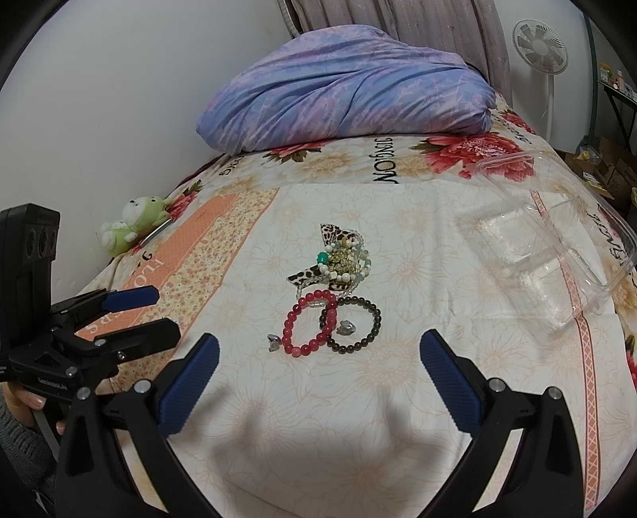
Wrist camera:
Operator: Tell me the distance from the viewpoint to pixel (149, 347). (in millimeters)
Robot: 108 mm
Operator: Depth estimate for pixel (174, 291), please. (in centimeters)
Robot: 33.8 cm
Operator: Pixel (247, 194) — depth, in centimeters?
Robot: 47.9 cm
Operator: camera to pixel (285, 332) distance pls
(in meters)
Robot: 0.250 m
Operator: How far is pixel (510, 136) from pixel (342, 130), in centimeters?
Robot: 47.3 cm
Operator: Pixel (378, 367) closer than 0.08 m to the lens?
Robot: no
